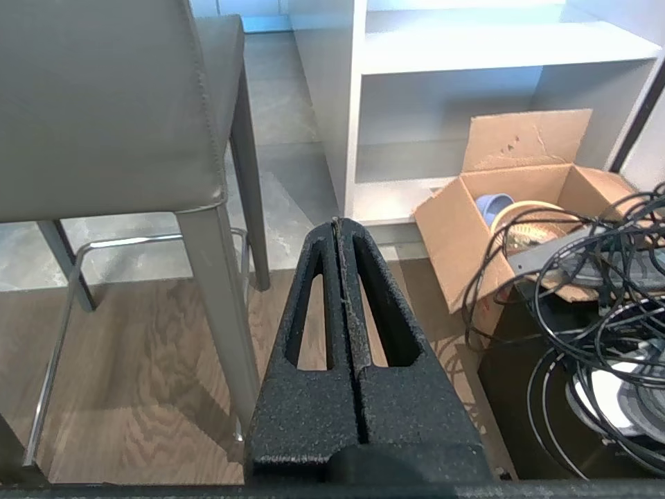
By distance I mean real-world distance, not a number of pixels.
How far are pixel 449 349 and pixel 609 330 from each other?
0.356 meters

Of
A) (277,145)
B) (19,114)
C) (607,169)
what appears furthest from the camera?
(277,145)

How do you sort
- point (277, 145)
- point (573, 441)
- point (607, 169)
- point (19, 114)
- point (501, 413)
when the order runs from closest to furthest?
point (19, 114)
point (573, 441)
point (501, 413)
point (607, 169)
point (277, 145)

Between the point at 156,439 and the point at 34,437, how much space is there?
18.8 cm

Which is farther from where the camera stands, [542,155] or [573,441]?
[542,155]

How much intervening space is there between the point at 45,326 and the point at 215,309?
68.3 centimetres

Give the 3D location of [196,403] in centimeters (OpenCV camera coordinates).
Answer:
(-24.3, 27.4, 77.6)

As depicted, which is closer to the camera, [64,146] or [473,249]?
[64,146]

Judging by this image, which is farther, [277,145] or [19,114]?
[277,145]

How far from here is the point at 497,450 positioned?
73.8 centimetres

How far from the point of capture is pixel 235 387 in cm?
50.8

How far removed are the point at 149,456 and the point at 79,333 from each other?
0.329 meters

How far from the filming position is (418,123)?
3.955 ft

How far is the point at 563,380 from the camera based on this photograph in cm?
56.0

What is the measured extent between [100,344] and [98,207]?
0.641m

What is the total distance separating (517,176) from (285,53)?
144.4cm

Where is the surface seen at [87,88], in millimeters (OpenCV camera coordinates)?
(-156, -103, 273)

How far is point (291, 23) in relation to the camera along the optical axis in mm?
2073

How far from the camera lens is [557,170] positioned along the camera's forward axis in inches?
37.33

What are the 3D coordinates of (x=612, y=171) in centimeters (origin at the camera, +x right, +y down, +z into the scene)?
(58.5, -16.4, 97.4)

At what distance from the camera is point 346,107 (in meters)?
0.840

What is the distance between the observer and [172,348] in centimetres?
85.6

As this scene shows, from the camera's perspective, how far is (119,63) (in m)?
0.267
